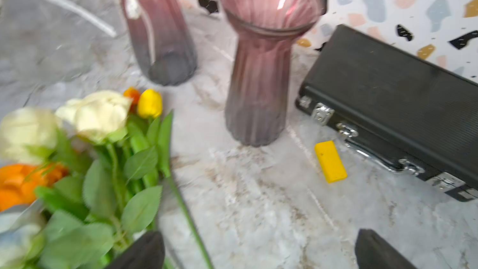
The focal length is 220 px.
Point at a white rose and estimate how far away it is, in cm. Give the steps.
Position in the image: (96, 114)
Edges: (88, 138), (96, 92)
Size in pixels = √((96 - 88)² + (138 - 92)²) = 47 px
Physical size ≈ 5.6 cm
Depth = focal length × physical size / size in pixels = 220 × 5.6 / 47 = 26.2 cm
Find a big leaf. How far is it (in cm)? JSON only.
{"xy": [141, 209], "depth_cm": 25.3}
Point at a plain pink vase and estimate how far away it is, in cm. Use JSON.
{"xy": [271, 2], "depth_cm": 22.0}
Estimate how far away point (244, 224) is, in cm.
29.5
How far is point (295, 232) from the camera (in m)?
0.297
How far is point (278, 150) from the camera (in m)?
0.354
